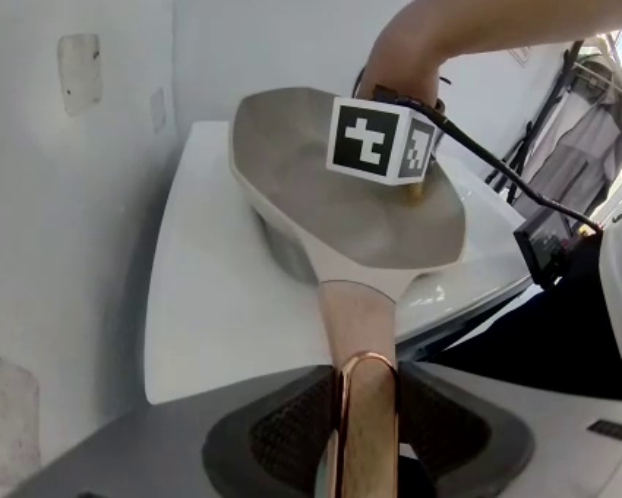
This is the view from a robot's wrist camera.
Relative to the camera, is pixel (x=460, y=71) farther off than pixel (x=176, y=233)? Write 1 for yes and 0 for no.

1

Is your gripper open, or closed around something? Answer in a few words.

Closed around a handle

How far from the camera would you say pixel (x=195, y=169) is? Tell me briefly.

The estimated depth of pixel (x=195, y=169) from the camera is 25.5 centimetres.

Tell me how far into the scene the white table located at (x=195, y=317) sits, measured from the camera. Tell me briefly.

In this image, the depth of the white table located at (x=195, y=317) is roughly 14.5 centimetres.

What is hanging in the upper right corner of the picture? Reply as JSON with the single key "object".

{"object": "clothes"}

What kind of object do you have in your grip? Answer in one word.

Pan

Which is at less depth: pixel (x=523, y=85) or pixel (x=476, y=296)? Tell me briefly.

Looking at pixel (x=523, y=85) and pixel (x=476, y=296), what sits nearer the lens is pixel (x=476, y=296).

